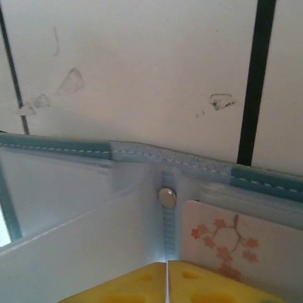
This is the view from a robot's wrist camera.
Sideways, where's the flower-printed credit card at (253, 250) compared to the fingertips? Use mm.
right 22
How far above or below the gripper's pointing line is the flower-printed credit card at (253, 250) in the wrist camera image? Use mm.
up 21
